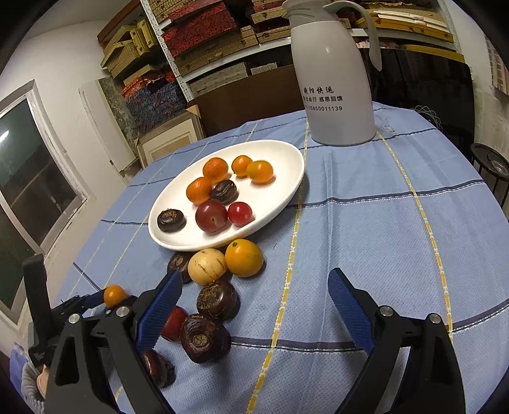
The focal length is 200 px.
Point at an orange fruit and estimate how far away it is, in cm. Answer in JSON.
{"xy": [244, 257], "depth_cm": 17.7}
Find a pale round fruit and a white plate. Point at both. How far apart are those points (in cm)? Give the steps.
Pale round fruit: at (207, 266), depth: about 17.7 cm
White plate: at (280, 159), depth: about 31.1 cm
Gap in the image plane: about 16.5 cm
Depth gap = 31.1 - 17.7 = 13.4 cm
Total distance = sqrt(gap in the image plane^2 + depth gap^2) = sqrt(16.5^2 + 13.4^2) = 21.3 cm
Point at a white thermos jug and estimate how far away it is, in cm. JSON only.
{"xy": [337, 80], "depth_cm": 23.8}
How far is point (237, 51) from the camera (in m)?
0.813
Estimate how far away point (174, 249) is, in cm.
20.8
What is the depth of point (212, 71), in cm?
97.8
